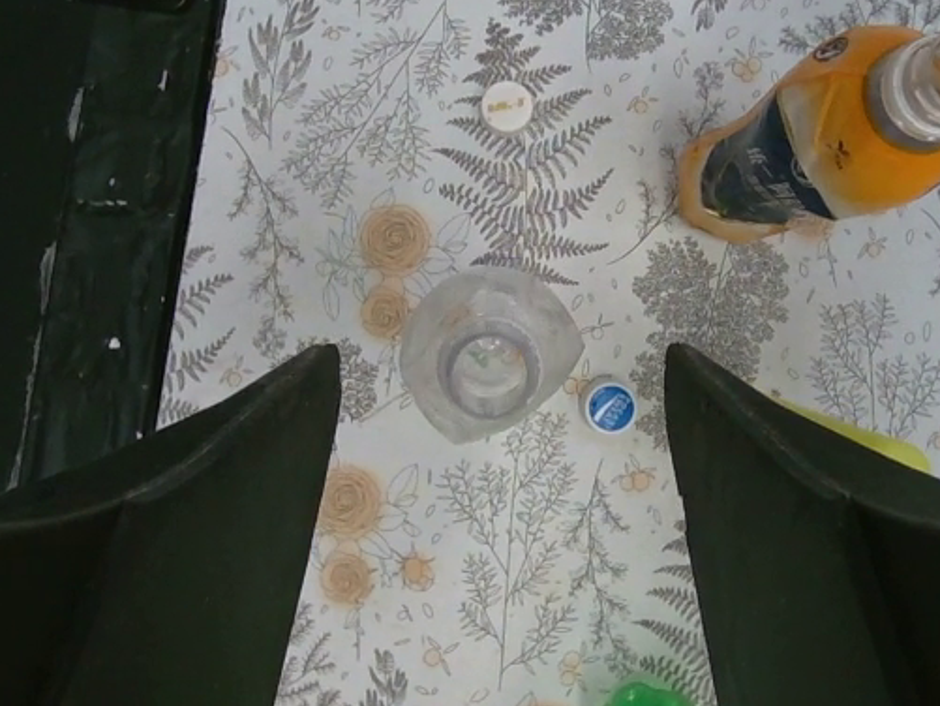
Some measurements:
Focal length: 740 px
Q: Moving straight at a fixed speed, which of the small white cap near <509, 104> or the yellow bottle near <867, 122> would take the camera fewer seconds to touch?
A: The yellow bottle
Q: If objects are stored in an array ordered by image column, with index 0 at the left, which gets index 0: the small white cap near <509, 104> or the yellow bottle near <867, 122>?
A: The small white cap
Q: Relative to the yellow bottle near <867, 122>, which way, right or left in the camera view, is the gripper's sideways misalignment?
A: Left
